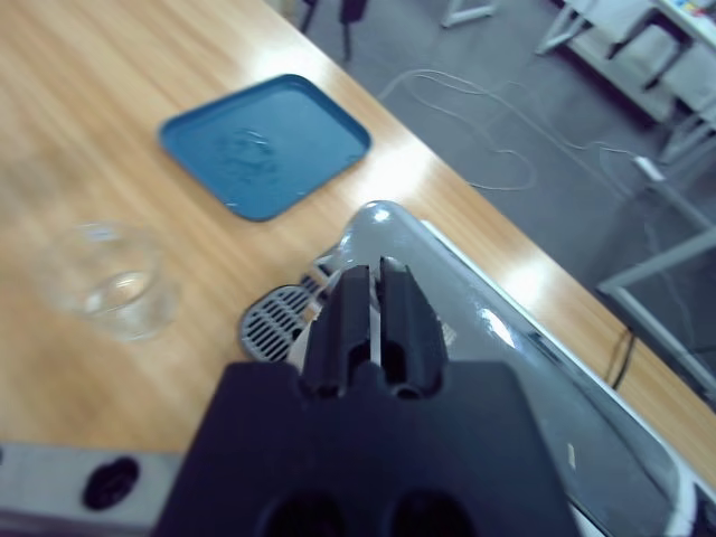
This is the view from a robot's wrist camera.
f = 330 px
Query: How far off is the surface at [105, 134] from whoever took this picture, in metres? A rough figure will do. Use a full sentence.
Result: The distance from the camera to the surface at [105, 134] is 0.36 metres.
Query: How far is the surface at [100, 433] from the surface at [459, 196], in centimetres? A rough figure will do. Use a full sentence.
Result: From the surface at [100, 433] to the surface at [459, 196] it is 49 centimetres.
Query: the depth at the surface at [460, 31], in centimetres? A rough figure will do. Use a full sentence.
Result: From the viewpoint of this photo, the surface at [460, 31] is 245 centimetres away.
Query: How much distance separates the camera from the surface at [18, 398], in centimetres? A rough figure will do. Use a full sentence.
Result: The camera sees the surface at [18, 398] at a depth of 25 centimetres.
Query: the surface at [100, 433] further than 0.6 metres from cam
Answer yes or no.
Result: no
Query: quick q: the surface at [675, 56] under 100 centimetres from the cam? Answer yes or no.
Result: no
